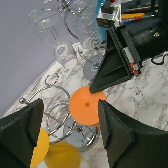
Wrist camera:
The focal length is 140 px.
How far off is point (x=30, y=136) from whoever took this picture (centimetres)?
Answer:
10.6
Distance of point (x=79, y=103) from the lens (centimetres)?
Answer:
27.3
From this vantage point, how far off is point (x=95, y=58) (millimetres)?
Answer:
672
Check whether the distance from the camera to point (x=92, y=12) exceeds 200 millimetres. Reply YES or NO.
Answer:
YES
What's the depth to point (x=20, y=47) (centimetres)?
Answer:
67.0
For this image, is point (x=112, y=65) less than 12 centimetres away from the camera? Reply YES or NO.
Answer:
NO
